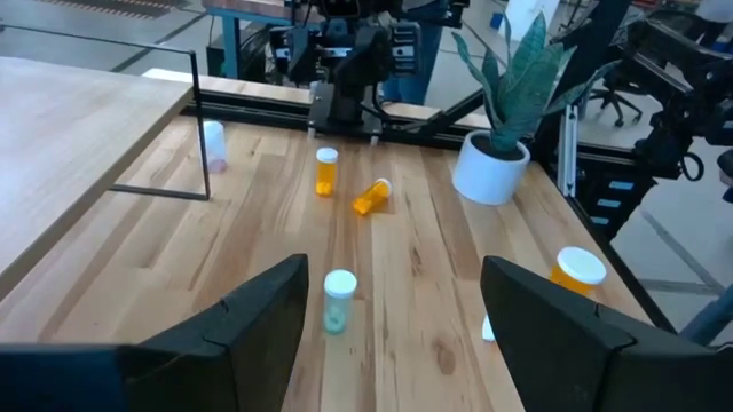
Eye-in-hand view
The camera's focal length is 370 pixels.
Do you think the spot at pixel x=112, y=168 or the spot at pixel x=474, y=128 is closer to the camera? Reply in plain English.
That would be the spot at pixel x=112, y=168.
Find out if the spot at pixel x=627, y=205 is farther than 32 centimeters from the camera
yes
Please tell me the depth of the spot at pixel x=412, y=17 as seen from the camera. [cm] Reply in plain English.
About 46.9 centimeters from the camera.
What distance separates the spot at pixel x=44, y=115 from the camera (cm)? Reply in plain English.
Estimated at 29.1 centimeters.
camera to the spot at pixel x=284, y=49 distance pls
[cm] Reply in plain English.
I'd say 45.0 centimeters.
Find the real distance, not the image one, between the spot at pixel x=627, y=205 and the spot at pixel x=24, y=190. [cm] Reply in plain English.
90.1 centimeters
